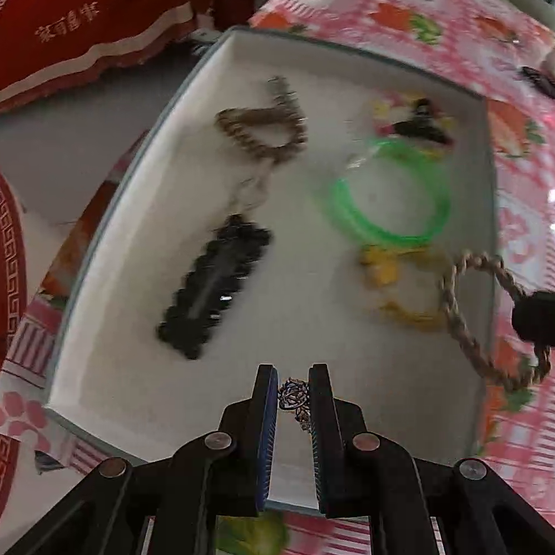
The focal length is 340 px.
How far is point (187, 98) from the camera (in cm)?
19.7
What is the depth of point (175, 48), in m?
0.929
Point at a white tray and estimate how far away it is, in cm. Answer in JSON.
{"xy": [122, 389], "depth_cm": 16.4}
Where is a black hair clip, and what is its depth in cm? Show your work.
Pixel: (217, 274)
Endpoints: (173, 347), (250, 222)
Apparent size = sqrt((250 - 173)^2 + (347 - 222)^2) = 147 px
True size: about 7.9 cm
Distance from the camera = focal length * true size / apparent size = 340 * 7.9 / 147 = 18.3 cm
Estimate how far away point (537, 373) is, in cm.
11.1
